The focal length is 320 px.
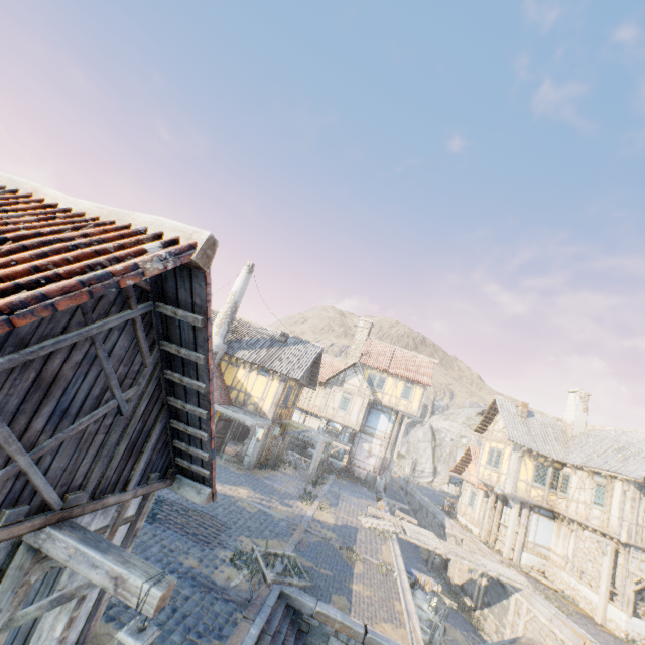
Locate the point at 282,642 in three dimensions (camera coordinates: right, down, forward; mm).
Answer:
(-954, 7670, 7730)

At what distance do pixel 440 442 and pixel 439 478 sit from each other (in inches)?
271

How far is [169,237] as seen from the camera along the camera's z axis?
302cm

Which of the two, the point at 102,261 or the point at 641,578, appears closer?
the point at 102,261

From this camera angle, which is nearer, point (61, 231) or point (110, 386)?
point (61, 231)

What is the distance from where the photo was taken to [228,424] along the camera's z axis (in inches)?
780

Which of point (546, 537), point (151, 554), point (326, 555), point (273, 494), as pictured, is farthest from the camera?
point (546, 537)

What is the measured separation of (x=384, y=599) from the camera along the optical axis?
10.4 meters

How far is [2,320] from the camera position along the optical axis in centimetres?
169

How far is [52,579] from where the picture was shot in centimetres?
490

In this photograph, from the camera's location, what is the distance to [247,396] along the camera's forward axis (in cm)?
2041

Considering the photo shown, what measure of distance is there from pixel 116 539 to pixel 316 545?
32.4ft

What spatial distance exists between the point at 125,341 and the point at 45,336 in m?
0.81

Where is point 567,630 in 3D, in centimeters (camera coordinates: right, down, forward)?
(1031, 1294, 1355)

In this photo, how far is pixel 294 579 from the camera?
913cm

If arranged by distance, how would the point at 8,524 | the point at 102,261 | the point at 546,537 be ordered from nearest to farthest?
the point at 102,261, the point at 8,524, the point at 546,537

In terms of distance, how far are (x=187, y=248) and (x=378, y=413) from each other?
29.4 m

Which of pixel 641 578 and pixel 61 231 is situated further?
pixel 641 578

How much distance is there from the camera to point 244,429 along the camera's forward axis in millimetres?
25469

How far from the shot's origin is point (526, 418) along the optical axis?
22.7m

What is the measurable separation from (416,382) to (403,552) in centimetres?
1334

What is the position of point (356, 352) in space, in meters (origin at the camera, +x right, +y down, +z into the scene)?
(3.48, 3.06, 33.22)

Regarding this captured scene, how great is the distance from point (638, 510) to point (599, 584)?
444 centimetres
